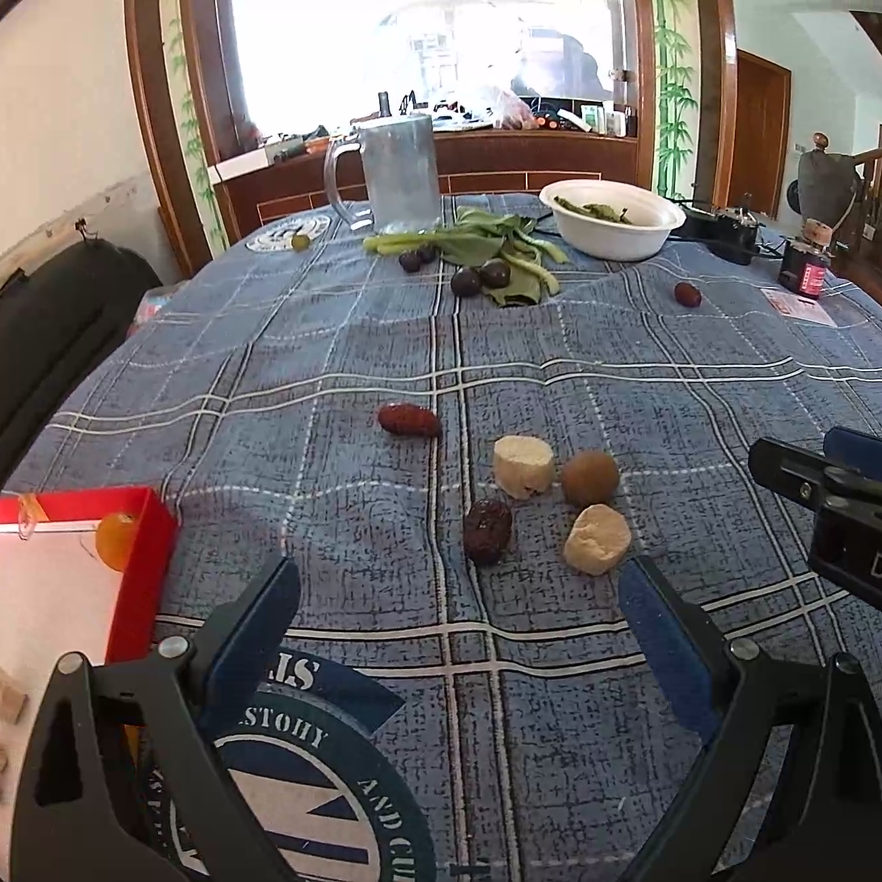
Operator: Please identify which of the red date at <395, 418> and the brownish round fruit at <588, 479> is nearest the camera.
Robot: the brownish round fruit
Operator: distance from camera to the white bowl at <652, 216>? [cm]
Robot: 35.8 cm
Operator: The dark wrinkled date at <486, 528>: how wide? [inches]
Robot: 0.7 in
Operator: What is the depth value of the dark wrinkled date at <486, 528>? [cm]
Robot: 15.5 cm
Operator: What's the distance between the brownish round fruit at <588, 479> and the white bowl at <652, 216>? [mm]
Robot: 356 mm
